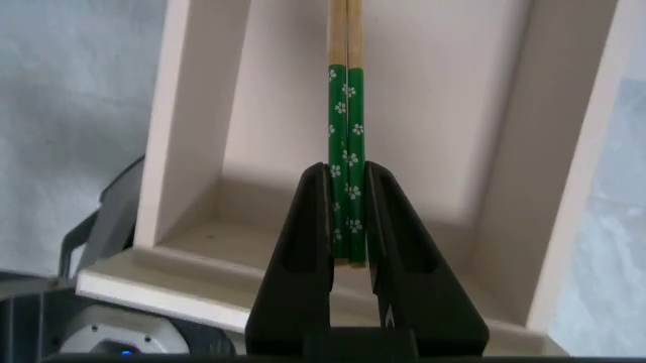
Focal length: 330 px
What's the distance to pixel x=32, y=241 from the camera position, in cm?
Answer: approximately 93.2 cm
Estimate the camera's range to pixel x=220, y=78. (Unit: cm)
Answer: approximately 36.3 cm
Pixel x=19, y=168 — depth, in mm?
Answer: approximately 889 mm
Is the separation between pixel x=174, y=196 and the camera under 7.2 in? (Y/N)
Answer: N
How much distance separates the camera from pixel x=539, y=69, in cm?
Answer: approximately 33.5 cm
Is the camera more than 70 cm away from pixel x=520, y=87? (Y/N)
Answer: N
